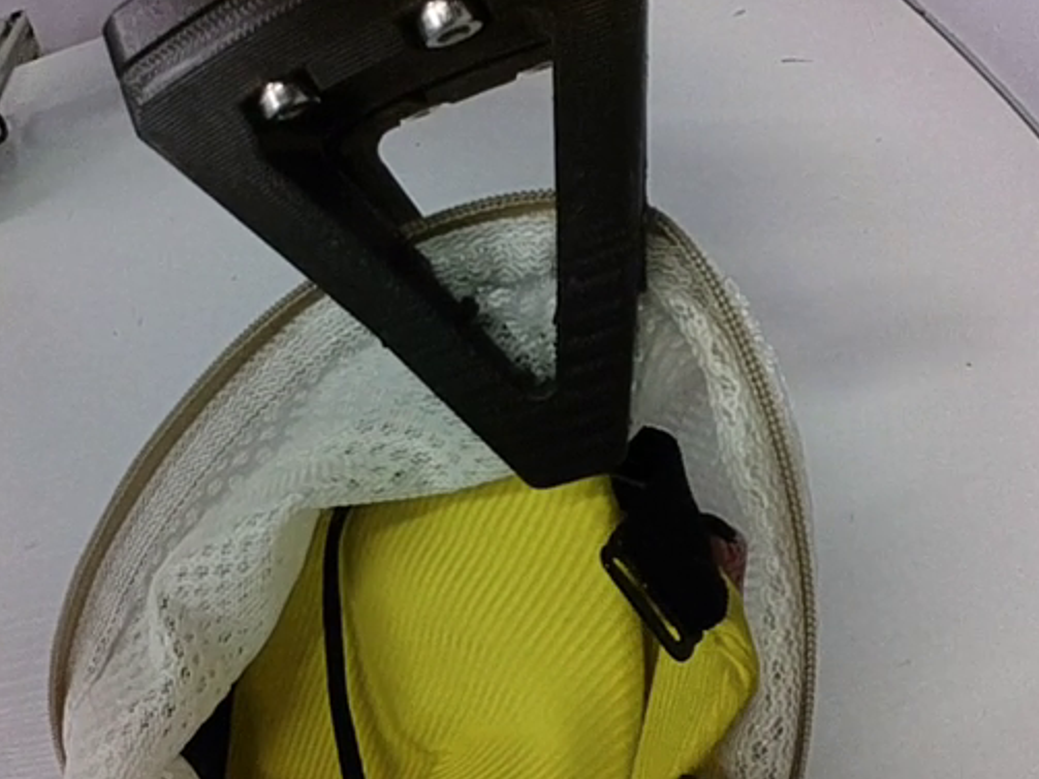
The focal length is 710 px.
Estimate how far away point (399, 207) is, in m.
0.101
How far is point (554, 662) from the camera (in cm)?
12.1
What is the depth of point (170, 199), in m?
0.296
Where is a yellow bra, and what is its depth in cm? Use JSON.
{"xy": [507, 689], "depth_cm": 12.7}
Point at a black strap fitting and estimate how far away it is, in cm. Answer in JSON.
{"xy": [668, 554], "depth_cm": 10.1}
